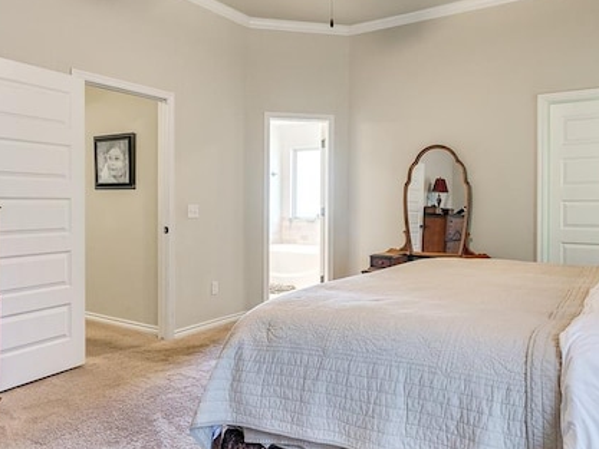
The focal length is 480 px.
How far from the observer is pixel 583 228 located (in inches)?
141

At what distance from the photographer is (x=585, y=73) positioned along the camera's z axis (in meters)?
3.50

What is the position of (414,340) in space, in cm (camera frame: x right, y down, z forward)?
(31, 31, 127)

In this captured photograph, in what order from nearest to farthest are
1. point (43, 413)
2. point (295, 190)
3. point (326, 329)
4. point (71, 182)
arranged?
point (326, 329), point (43, 413), point (71, 182), point (295, 190)

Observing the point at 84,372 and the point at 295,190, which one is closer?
the point at 84,372

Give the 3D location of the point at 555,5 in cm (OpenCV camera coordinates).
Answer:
(207, -178, 361)

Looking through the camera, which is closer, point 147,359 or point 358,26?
point 147,359

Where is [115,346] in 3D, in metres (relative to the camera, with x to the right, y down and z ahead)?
(-1.43, 0.96, 4.06)

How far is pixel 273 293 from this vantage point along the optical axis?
6164 mm

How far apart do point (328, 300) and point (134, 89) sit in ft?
9.52

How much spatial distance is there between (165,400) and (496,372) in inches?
89.6

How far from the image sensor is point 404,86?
448 centimetres

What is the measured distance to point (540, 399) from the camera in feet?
3.36

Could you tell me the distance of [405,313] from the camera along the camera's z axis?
141 centimetres

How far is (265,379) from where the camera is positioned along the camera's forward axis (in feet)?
4.84

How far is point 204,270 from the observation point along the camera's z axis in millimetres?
4477

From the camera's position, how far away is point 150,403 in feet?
9.43

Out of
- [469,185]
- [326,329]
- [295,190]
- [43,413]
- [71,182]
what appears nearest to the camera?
[326,329]

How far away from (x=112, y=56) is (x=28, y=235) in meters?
1.42

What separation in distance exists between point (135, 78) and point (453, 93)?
8.72 feet

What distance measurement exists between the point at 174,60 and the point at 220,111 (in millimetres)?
607

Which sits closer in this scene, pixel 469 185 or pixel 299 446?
pixel 299 446

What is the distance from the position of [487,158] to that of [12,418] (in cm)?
373
